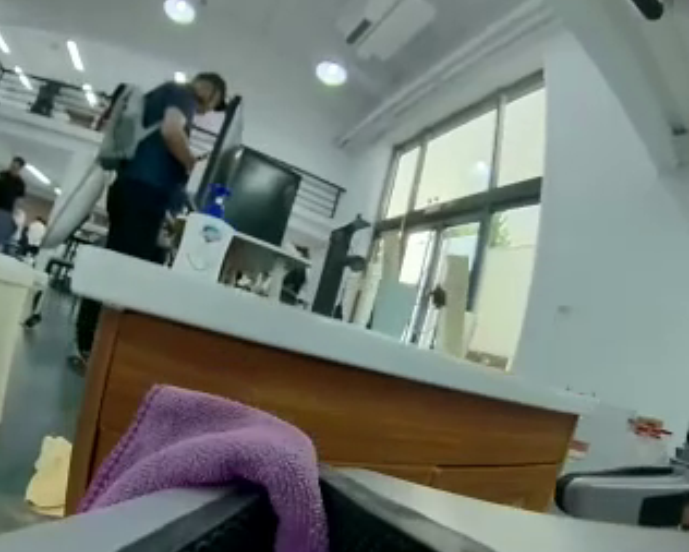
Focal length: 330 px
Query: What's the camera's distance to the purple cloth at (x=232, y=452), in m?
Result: 0.085 m
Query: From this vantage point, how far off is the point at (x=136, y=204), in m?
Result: 1.263 m
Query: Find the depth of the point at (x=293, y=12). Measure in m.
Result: 5.086 m
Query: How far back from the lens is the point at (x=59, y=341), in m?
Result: 1.367 m
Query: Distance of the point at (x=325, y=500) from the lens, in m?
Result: 0.088 m
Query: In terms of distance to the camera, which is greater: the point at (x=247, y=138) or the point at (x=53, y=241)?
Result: the point at (x=247, y=138)
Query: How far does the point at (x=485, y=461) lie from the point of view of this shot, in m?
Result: 0.308 m
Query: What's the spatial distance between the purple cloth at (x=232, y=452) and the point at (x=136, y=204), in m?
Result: 1.514 m
